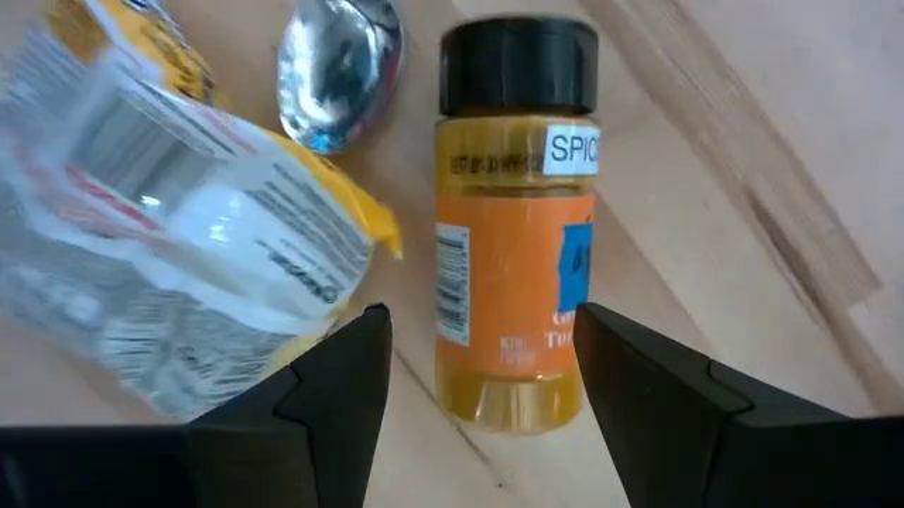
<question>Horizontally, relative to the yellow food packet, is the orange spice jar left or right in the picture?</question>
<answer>Right</answer>
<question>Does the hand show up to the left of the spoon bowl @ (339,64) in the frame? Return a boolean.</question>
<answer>False</answer>
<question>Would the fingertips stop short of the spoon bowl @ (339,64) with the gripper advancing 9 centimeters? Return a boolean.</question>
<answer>False</answer>
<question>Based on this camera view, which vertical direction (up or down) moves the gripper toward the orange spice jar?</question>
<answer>Up</answer>
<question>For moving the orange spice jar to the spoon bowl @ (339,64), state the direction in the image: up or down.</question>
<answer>Up</answer>
